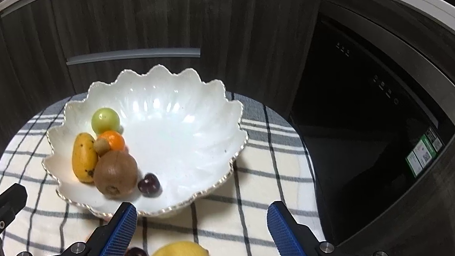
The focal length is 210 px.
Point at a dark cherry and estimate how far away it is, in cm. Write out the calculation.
Pixel: (149, 184)
Endpoints: (142, 195), (158, 179)
Size in pixels = √((158 - 142)² + (195 - 179)²) = 23 px
Physical size ≈ 2.8 cm
Depth = focal length · physical size / size in pixels = 210 · 2.8 / 23 = 25.6 cm
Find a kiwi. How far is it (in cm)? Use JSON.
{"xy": [115, 171], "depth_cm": 23.1}
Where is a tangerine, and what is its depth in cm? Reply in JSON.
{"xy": [111, 140], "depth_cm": 27.9}
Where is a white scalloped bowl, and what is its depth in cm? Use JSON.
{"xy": [198, 130], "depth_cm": 33.8}
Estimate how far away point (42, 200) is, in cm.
24.9
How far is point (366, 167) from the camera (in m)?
0.386
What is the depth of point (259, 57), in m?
0.735
